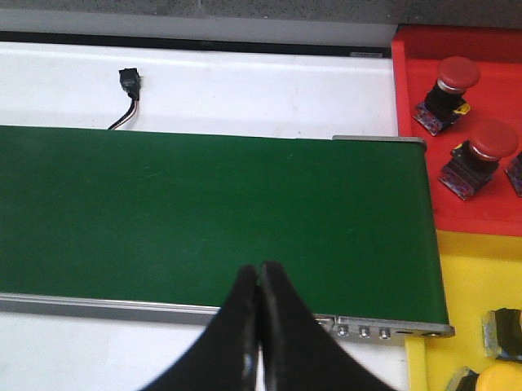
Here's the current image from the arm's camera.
In a top-bottom mirrored copy of this photo, which side shows the red button at (459, 72), right or left?
Right
If this photo were flipped upside down, would the red button at (459, 72) appear above the yellow button at (502, 376)?
No
